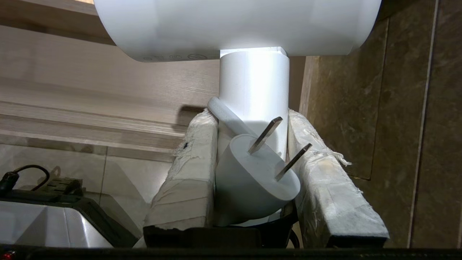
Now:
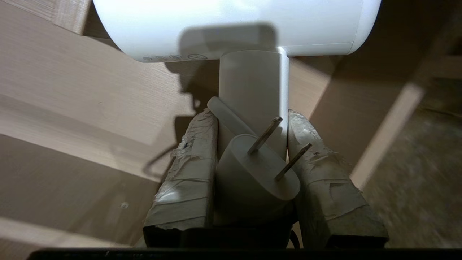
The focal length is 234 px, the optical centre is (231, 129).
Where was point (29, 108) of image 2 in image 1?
[133, 96]
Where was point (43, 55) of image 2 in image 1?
[139, 65]
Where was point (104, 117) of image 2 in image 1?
[173, 93]
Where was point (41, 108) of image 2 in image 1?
[139, 94]
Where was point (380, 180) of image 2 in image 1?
[338, 91]
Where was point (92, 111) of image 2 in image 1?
[167, 90]
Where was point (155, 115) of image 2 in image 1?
[200, 86]
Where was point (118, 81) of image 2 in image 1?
[178, 71]
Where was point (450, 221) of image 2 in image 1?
[366, 81]
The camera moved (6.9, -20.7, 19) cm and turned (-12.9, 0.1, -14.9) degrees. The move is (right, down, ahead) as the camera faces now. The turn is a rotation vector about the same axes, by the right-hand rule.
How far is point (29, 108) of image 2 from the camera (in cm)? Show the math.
Match in image 1: (133, 96)
Lens distortion: small
With the camera's turn undone = (133, 96) rotated by (12.9, -0.1, 14.9) degrees = (145, 13)
Parallax in x = 145 - 29 = 116 px
Pixels from centre = 145 - 231 = -86 px
Depth = (focal length × move right - pixels from centre × move ahead) / parallax = (234 × 6.9 - (-86) × 19) / 116 = (1614.6 - (-1634)) / 116 = 3248.6 / 116 = 28.0 cm
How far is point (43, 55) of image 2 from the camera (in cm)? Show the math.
Match in image 1: (139, 65)
Lens distortion: small
With the camera's turn undone = (139, 65) rotated by (12.9, -0.1, 14.9) degrees = (158, -21)
Parallax in x = 158 - 43 = 115 px
Pixels from centre = 158 - 231 = -73 px
Depth = (focal length × move right - pixels from centre × move ahead) / parallax = (234 × 6.9 - (-73) × 19) / 115 = (1614.6 - (-1387)) / 115 = 3001.6 / 115 = 26.1 cm
